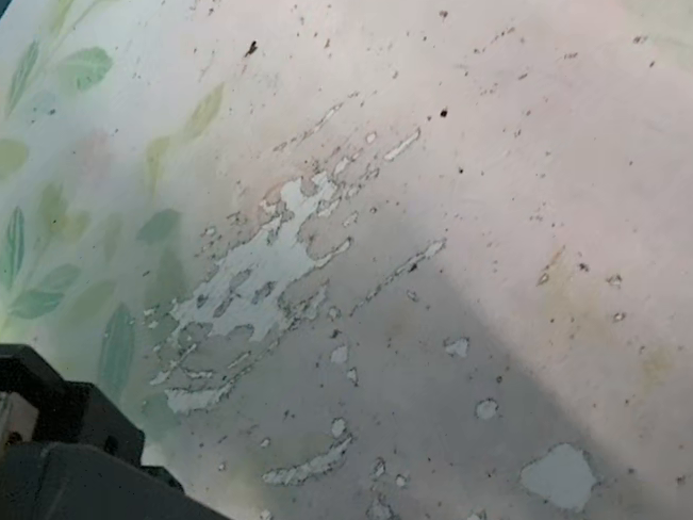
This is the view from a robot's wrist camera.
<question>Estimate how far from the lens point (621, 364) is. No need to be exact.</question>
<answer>In camera coordinates, point (621, 364) has a depth of 20 cm.</answer>
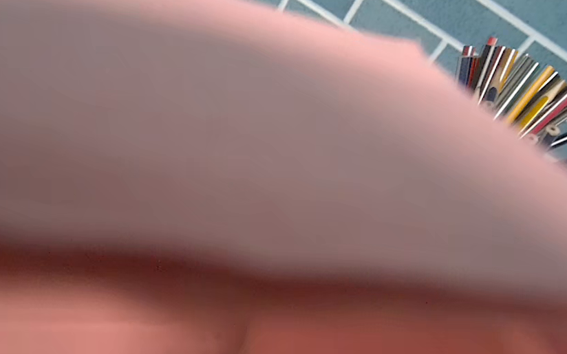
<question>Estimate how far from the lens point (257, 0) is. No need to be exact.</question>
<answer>In camera coordinates, point (257, 0) has a depth of 49 cm.</answer>
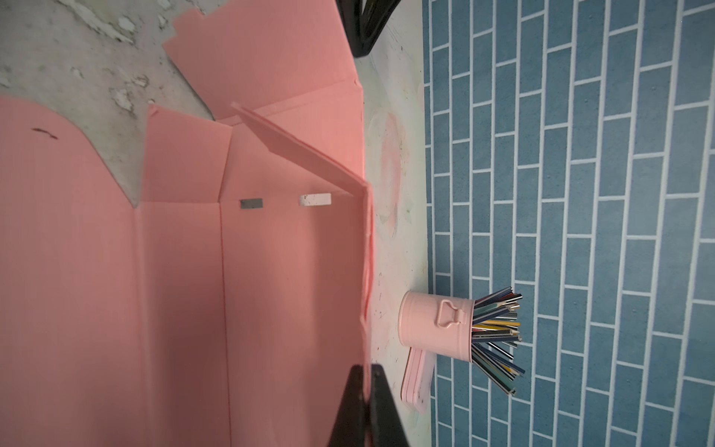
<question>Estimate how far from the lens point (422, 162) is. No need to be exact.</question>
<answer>In camera coordinates, point (422, 162) has a depth of 54 cm.</answer>
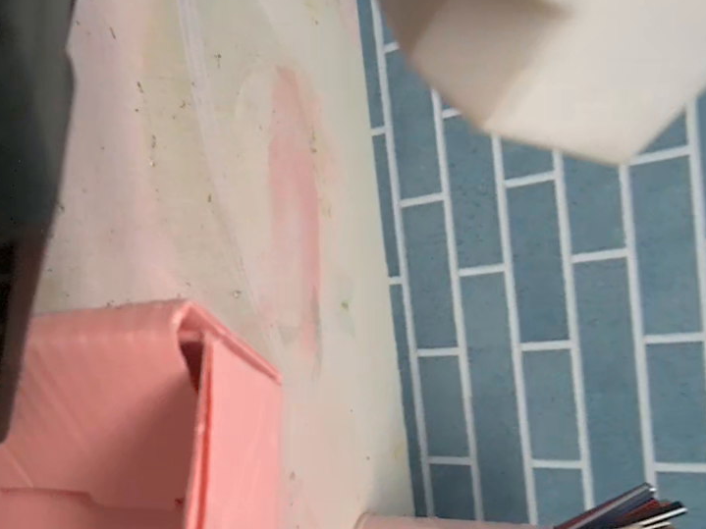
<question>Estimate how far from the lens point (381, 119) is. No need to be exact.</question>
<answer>In camera coordinates, point (381, 119) has a depth of 64 cm.</answer>
